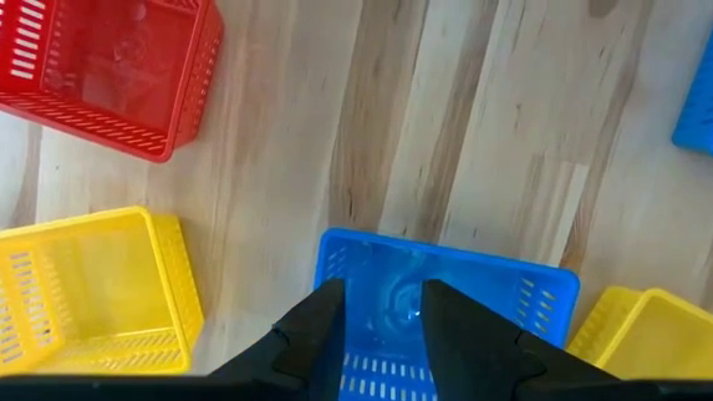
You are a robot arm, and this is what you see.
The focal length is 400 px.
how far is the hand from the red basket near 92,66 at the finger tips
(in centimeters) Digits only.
30.4

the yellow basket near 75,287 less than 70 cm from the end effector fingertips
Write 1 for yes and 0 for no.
1

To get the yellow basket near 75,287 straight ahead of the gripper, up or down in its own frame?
down

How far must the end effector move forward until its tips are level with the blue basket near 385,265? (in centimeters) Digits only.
17.9

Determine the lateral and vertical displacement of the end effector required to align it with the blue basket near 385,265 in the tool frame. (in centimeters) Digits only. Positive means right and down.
(1.3, 7.5)

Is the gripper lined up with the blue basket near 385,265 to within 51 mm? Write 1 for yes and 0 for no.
0

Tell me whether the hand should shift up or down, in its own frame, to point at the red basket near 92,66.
up

